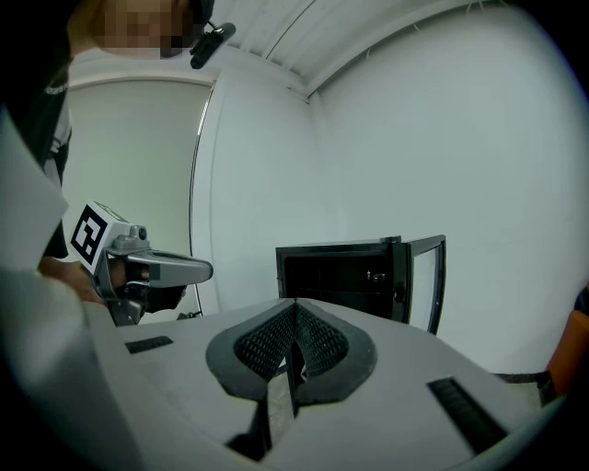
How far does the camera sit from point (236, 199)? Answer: Point (236, 199) has a depth from the camera of 70.1cm.
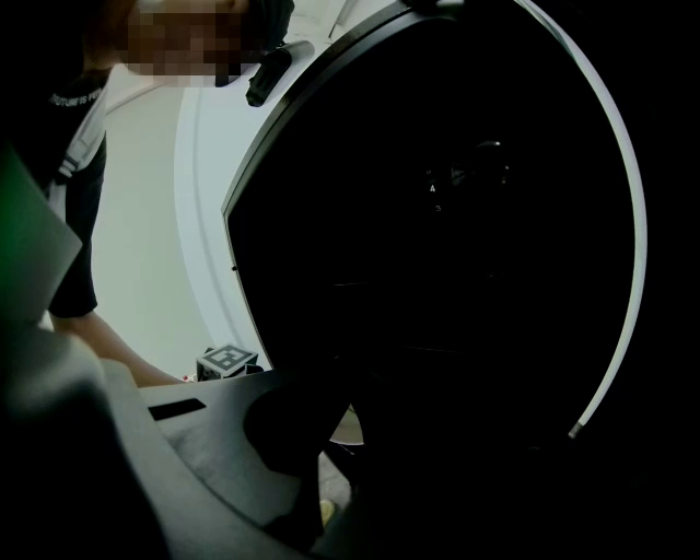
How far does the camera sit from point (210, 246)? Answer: Point (210, 246) has a depth from the camera of 48.4cm.
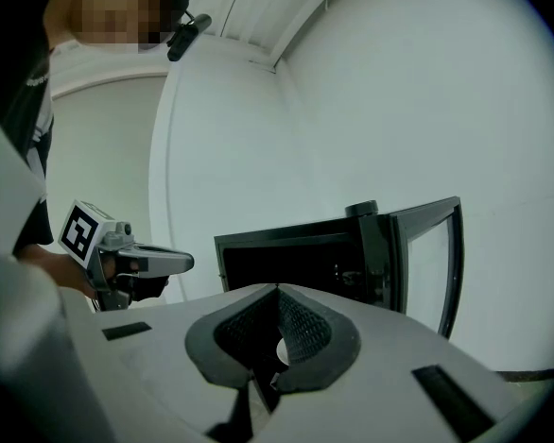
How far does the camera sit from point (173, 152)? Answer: Point (173, 152) has a depth from the camera of 59.7cm.
